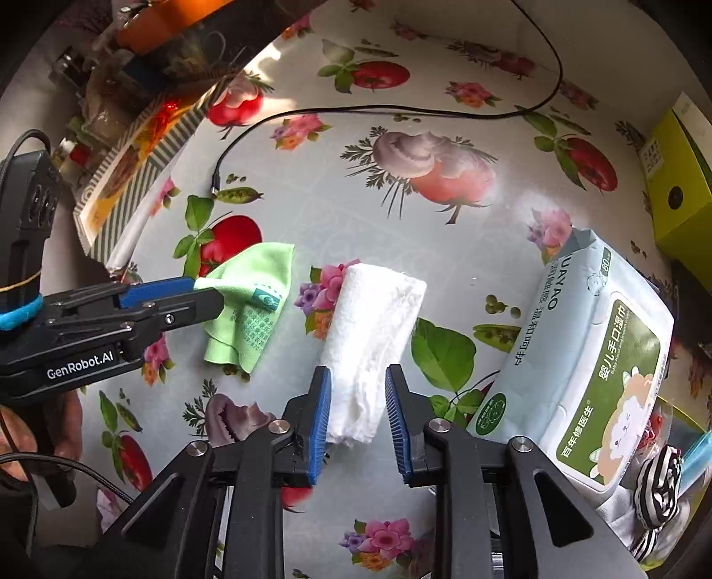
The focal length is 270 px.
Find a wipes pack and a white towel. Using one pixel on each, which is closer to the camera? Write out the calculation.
Wipes pack: pixel (577, 385), depth ≈ 8.2 cm
White towel: pixel (379, 302), depth ≈ 14.7 cm
Compare the depths: 8.2 < 14.7
Answer: wipes pack
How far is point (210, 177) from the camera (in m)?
0.230
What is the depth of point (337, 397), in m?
0.138
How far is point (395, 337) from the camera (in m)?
0.147
